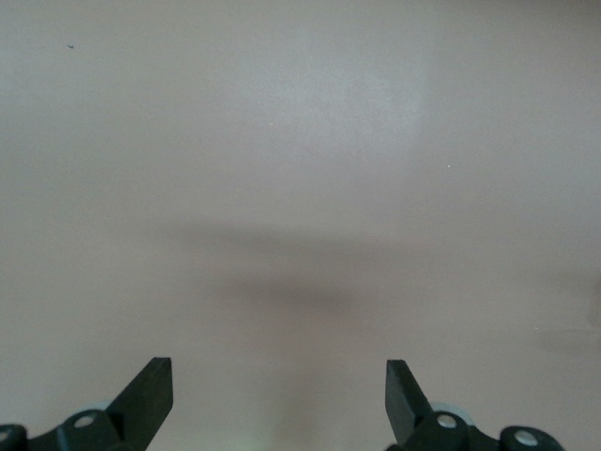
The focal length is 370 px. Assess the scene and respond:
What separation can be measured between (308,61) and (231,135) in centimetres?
15.5

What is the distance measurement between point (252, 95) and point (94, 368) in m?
0.534

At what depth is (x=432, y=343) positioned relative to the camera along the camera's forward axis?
1.988 feet

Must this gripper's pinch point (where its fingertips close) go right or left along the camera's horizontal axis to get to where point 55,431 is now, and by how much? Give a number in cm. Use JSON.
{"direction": "left", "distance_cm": 6.0}

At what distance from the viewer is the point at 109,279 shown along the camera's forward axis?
59.5 cm

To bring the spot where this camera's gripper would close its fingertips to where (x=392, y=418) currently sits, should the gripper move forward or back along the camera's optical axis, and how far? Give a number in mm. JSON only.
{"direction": "back", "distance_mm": 26}

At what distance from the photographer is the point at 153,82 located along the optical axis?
0.532 meters

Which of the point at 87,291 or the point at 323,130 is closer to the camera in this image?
the point at 323,130

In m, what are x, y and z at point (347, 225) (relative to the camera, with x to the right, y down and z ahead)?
(0.069, -0.007, 0.569)

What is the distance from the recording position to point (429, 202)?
22.03 inches

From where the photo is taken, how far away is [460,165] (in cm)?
54.7

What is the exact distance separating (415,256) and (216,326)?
1.136 ft

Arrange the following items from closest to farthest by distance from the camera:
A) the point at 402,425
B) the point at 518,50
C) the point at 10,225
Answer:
the point at 402,425
the point at 518,50
the point at 10,225

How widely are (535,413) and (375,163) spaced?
0.521 meters

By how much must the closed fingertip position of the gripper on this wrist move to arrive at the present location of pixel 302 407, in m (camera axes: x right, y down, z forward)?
(0.009, 0.249, 0.471)

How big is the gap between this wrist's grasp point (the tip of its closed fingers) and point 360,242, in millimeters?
424

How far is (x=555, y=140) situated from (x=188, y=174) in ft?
1.819

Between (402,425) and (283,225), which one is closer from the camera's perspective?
(402,425)

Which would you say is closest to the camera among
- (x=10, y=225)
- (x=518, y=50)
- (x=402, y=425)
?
(x=402, y=425)

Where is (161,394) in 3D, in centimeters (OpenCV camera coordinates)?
(-5.6, 6.5, 14.3)

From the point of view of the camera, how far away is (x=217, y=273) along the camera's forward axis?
1.933ft

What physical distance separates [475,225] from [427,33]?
291mm

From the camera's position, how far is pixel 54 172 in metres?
0.561

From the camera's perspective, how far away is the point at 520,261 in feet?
1.887

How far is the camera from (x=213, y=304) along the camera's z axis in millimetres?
600

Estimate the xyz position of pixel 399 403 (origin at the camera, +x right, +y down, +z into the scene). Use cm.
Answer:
(3.4, 6.2, 13.0)

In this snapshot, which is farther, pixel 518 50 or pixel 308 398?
pixel 308 398
